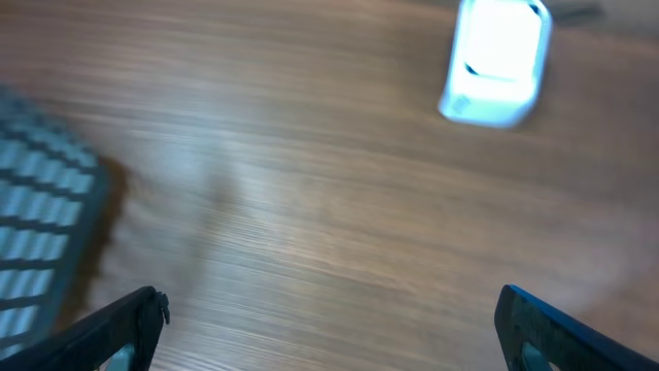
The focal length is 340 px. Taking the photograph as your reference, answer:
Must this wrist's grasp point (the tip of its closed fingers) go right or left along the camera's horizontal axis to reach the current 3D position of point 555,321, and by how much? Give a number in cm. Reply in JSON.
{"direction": "right", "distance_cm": 4.9}

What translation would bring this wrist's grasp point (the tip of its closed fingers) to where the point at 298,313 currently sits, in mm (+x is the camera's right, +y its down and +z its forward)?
(-34, 106, 271)

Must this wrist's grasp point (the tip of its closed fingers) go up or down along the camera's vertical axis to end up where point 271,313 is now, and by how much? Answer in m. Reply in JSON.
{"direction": "down", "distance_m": 0.107}

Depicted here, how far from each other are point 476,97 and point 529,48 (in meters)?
0.074

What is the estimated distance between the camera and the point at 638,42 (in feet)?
1.452

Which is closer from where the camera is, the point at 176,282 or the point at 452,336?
the point at 452,336

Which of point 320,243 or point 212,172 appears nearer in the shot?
point 320,243

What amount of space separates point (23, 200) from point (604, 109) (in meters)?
0.641

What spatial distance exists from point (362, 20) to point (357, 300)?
14.80 inches

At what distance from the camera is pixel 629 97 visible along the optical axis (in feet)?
1.383

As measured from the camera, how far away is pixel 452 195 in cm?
39.6

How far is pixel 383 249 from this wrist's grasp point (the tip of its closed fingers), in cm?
29.6

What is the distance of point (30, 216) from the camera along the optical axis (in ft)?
0.992

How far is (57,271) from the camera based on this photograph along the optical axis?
35.3 centimetres

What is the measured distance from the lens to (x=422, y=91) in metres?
0.436

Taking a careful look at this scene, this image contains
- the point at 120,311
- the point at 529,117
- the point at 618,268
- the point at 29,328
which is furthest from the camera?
the point at 529,117

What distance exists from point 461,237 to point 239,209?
0.263 metres

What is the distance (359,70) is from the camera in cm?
44.9

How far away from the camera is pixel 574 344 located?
0.213ft

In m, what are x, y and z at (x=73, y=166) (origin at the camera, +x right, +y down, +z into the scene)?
(-0.266, -0.021, 0.343)

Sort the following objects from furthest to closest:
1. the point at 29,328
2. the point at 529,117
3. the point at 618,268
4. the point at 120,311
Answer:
the point at 529,117, the point at 618,268, the point at 29,328, the point at 120,311

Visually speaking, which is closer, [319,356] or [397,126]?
[319,356]

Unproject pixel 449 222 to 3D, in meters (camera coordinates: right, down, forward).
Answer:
(0.139, 0.041, 0.388)

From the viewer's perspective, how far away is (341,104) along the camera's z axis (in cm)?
43.6

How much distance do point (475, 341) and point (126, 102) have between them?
522 mm

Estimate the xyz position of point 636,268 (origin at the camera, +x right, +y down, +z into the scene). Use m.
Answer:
(0.339, 0.091, 0.365)

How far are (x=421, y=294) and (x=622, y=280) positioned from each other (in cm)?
22.0
